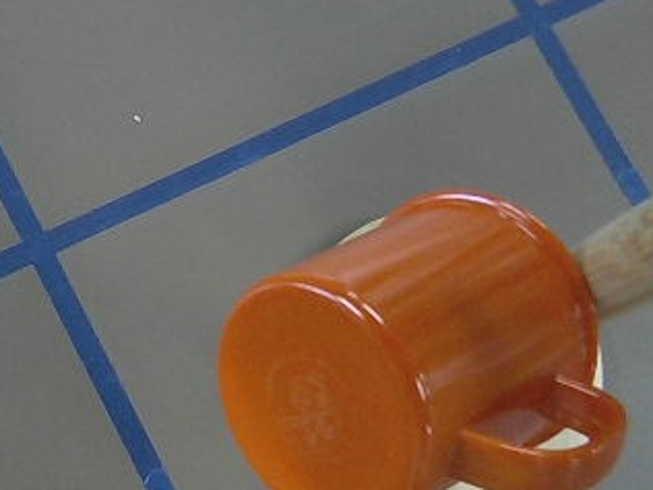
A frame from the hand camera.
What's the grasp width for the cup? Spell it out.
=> seven centimetres
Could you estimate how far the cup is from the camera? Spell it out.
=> twenty-one centimetres
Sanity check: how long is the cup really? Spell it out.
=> nine centimetres
